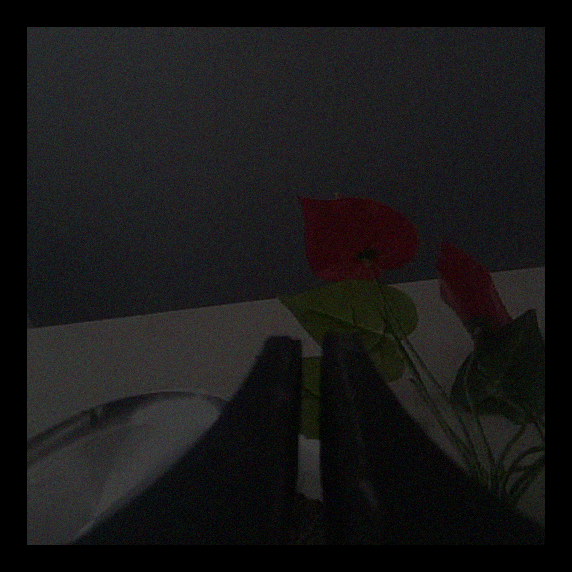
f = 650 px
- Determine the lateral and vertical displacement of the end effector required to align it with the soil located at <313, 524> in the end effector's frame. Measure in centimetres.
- The offset is 0.1 cm right and 19.3 cm down.
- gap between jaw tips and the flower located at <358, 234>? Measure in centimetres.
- roughly 42.2 cm
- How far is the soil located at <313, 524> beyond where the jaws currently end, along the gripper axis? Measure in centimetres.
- 15.2 cm or so.
